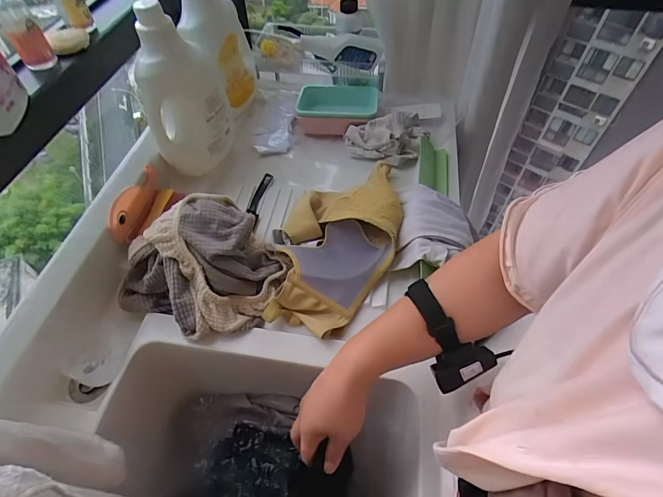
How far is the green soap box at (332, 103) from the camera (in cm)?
83.8
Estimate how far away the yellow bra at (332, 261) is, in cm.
64.1
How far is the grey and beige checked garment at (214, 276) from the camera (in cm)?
58.7
